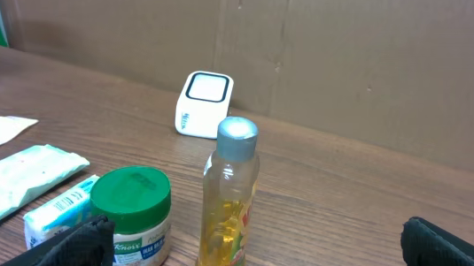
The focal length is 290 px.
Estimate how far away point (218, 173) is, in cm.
22.0
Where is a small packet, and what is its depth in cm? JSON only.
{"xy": [22, 175], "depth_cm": 32.7}
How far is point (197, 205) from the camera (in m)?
0.363
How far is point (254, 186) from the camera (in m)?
0.238
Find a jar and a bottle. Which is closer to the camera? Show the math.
Jar: pixel (130, 193), depth ≈ 24.6 cm
Bottle: pixel (233, 164), depth ≈ 21.7 cm
Comparison: 21.7 < 24.6
Answer: bottle
